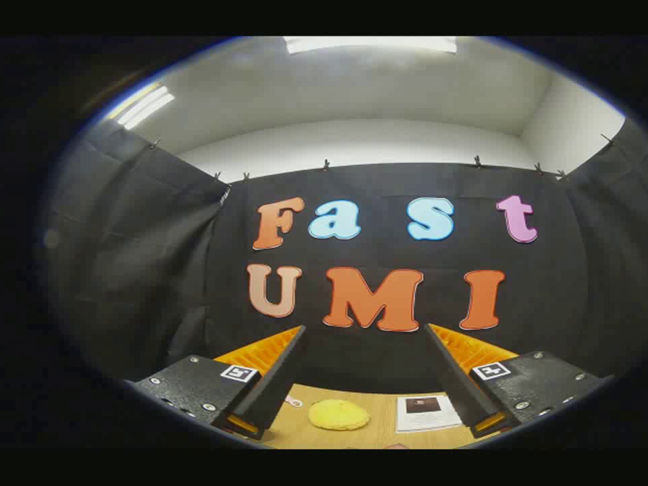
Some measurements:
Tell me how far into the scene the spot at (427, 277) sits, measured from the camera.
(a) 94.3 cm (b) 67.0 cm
(b)
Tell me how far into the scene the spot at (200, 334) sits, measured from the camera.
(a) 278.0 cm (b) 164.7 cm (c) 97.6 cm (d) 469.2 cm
(c)
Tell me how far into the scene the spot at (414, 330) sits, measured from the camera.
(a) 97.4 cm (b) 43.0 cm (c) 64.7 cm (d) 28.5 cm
(c)
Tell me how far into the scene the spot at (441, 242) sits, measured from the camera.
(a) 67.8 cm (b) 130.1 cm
(a)
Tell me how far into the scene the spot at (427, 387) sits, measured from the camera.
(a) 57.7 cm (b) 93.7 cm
(a)
